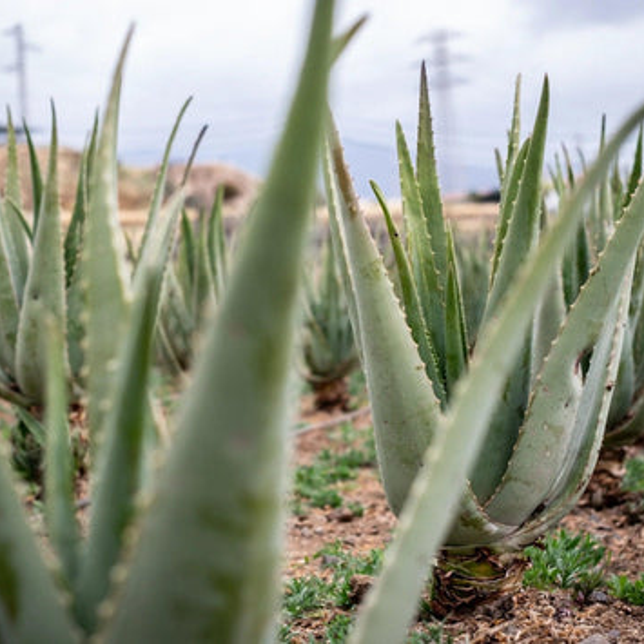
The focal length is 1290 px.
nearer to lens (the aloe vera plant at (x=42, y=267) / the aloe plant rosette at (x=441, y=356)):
the aloe plant rosette
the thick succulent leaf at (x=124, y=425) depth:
1.15 m
